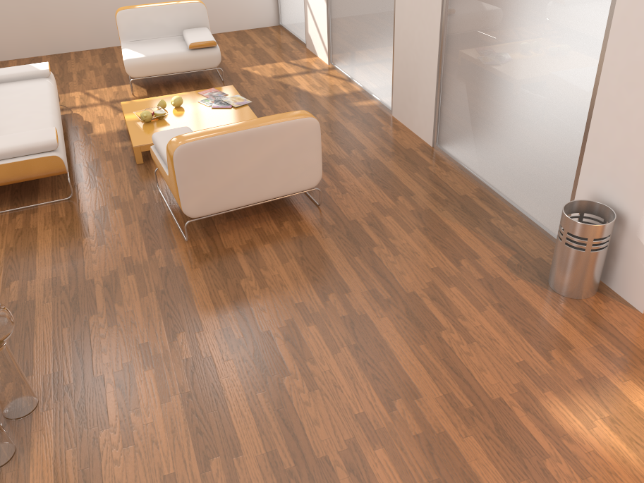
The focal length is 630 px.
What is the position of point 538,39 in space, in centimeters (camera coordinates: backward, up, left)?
(-341, 111, -119)

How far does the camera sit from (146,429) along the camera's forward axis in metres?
2.62

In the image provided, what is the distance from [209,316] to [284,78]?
366 centimetres

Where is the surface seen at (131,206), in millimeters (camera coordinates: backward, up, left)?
(-4201, 237, 1279)

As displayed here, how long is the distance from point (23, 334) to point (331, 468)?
1.74 metres

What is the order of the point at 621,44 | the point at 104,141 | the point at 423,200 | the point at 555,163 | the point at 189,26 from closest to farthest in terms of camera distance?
the point at 621,44
the point at 555,163
the point at 423,200
the point at 104,141
the point at 189,26

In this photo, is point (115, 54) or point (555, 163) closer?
point (555, 163)

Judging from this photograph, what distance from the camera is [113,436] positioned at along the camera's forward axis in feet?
8.51

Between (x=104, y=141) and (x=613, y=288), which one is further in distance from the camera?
(x=104, y=141)

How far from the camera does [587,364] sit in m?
2.84

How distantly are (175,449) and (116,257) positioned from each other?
1.52m

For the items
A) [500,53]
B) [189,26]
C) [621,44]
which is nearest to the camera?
[621,44]

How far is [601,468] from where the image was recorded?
7.83 ft

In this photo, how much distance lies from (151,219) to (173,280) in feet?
2.38

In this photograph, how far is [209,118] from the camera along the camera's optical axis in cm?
506

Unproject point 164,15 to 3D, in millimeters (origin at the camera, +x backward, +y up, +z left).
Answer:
(-6307, 2286, 1593)

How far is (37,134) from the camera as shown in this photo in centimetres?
420

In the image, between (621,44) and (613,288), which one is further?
(613,288)

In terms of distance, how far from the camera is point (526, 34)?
350 cm

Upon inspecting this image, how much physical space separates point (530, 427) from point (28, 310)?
2.54 metres

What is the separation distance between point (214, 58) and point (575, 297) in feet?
13.8

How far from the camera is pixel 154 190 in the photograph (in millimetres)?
4375

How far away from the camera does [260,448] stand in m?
2.52
